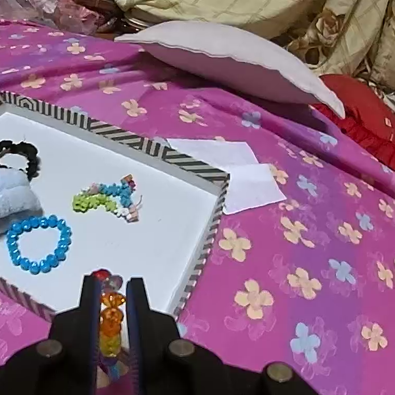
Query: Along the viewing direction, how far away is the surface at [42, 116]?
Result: 14.9 inches
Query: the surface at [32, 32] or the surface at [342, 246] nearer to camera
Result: the surface at [342, 246]
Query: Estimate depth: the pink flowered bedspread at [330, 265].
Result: 14.4 inches
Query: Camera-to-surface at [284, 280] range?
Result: 12.9 inches
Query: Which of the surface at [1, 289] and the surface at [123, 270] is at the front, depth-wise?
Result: the surface at [1, 289]
